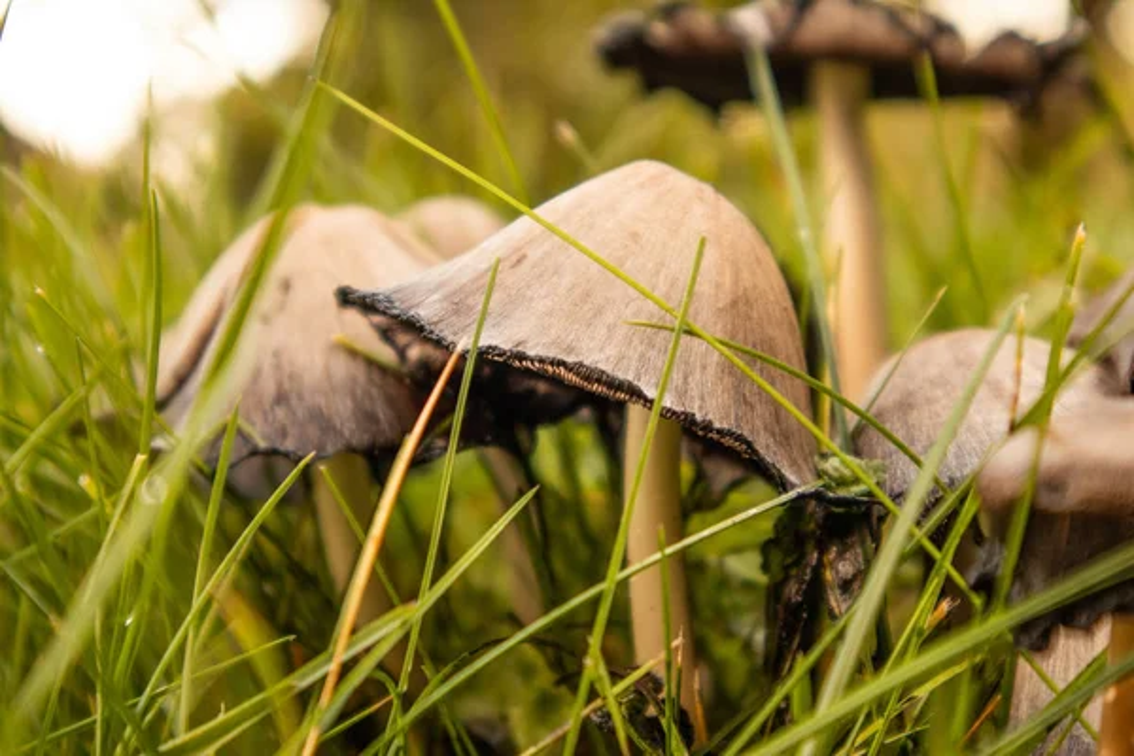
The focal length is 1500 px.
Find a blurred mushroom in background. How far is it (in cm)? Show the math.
Location: (316, 375)
Edges: (252, 227), (422, 681)
Span in the image = √((422 − 252)² + (681 − 227)²) = 485 px
True span ≈ 6.3 cm
Depth = focal length × true span / span in the image = 1500 × 6.3 / 485 = 19.5 cm
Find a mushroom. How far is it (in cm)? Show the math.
Location: (617, 354)
Edges: (499, 233), (790, 486)
Span in the image = √((790 − 499)² + (486 − 233)²) = 386 px
True span ≈ 4.3 cm
Depth = focal length × true span / span in the image = 1500 × 4.3 / 386 = 16.7 cm
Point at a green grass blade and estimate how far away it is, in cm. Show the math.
Location: (448, 473)
Edges: (403, 692), (498, 257)
Span in the image = √((498 − 403)² + (692 − 257)²) = 445 px
True span ≈ 4.7 cm
Depth = focal length × true span / span in the image = 1500 × 4.7 / 445 = 15.8 cm
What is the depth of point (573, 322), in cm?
16.2
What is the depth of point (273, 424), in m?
0.187
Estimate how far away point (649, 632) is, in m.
0.188
